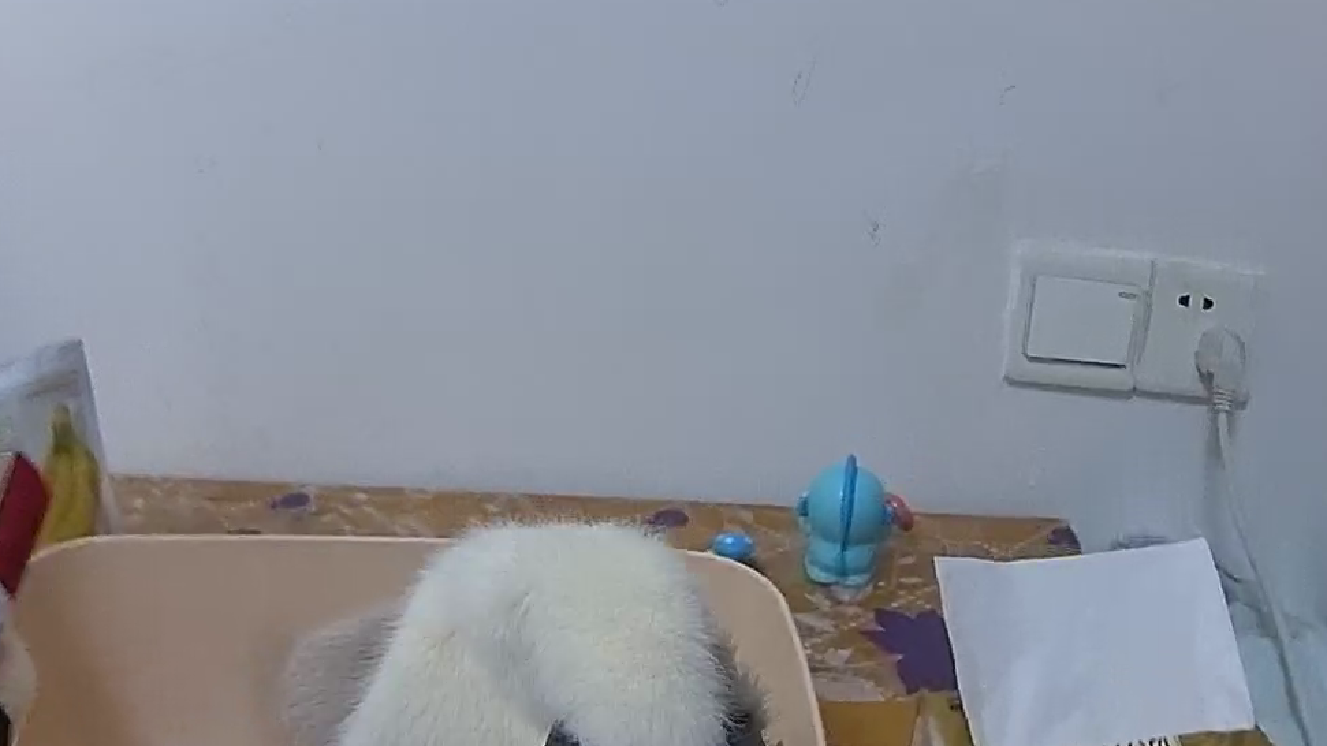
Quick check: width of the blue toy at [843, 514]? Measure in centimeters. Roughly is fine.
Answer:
5
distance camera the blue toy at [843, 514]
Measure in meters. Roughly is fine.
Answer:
0.53
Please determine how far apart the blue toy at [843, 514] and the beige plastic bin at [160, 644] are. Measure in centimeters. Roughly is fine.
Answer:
34
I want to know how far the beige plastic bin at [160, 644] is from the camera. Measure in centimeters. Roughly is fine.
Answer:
38
